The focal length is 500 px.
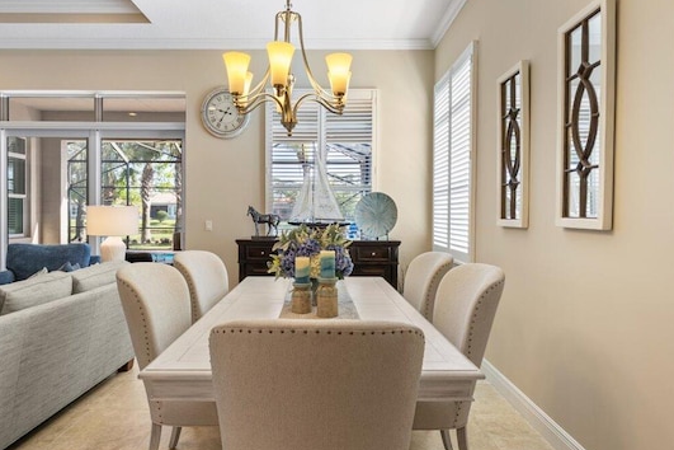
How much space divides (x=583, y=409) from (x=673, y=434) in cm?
57

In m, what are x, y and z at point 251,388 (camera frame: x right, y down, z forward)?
(-0.18, 0.35, 1.06)

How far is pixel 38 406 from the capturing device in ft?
7.82

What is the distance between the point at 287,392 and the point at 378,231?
12.0ft

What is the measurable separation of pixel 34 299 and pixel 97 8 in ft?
10.2

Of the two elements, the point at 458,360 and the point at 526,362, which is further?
the point at 526,362

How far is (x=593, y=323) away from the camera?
211 cm

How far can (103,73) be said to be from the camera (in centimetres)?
499

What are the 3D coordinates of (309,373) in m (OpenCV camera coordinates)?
(-0.06, 0.31, 1.04)

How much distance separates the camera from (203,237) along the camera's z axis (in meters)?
5.00

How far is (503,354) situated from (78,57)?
4784 mm

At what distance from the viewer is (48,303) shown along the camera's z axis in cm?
244

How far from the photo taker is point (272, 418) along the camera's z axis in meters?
1.08

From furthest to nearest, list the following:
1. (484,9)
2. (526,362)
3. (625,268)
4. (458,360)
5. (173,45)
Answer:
(173,45)
(484,9)
(526,362)
(625,268)
(458,360)

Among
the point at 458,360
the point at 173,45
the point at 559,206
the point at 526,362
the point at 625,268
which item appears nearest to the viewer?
the point at 458,360

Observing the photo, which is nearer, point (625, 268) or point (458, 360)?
point (458, 360)

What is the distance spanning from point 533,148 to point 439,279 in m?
0.88

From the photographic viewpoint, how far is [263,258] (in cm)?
445

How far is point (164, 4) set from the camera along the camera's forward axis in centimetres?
408

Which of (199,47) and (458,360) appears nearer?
(458,360)

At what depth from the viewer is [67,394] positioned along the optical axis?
264cm

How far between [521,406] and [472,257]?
1118mm

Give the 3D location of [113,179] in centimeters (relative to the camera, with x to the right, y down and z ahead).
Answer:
(-236, -48, 521)
